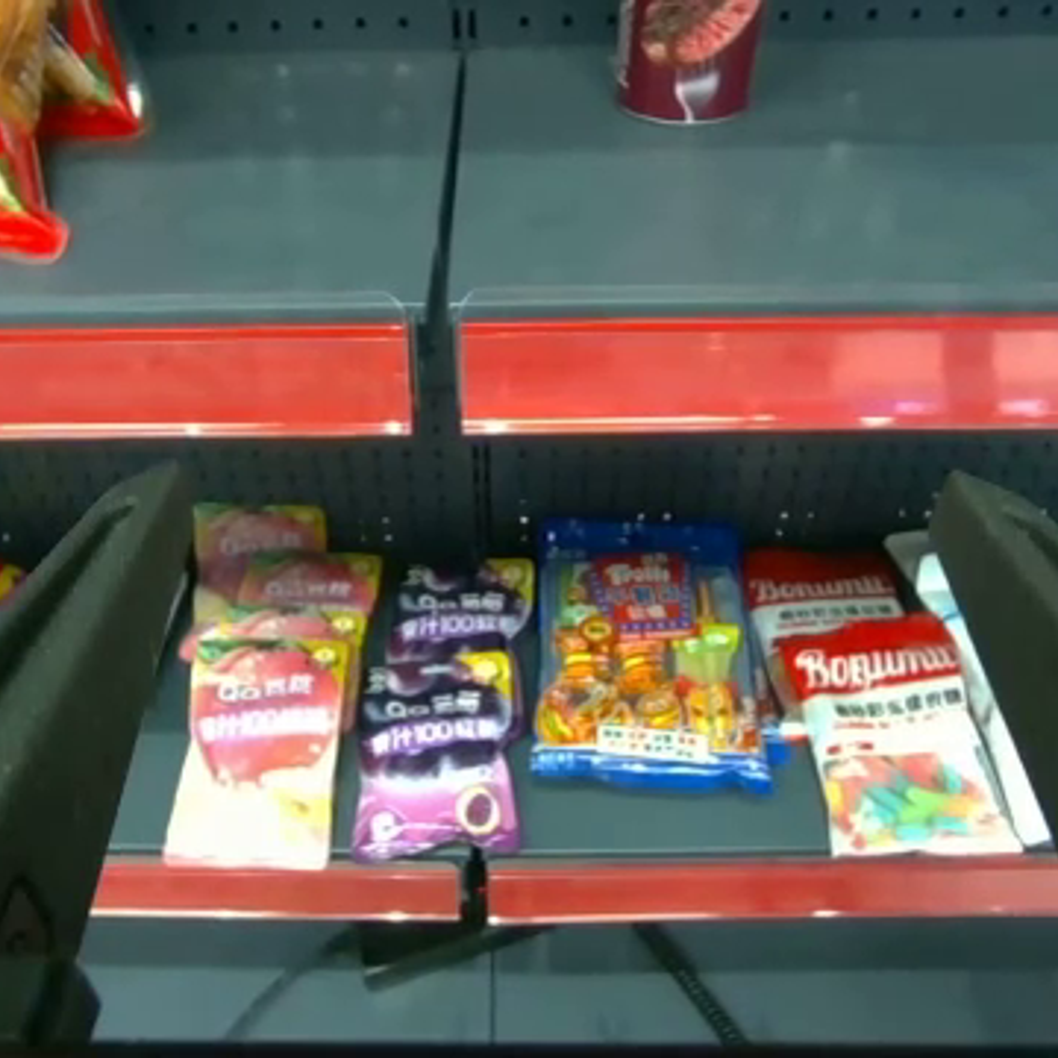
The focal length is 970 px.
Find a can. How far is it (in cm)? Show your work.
Position in the image: (662, 89)
Edge pixels: (615, 61), (753, 61)
Size in the image = 753 − 615 = 138 px
True size ≈ 6.4 cm
Depth = focal length × true size ÷ size in the image = 970 × 6.4 ÷ 138 = 45.0 cm
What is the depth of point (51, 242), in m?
0.379
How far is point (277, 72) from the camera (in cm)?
51.8
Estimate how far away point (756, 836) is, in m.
0.612
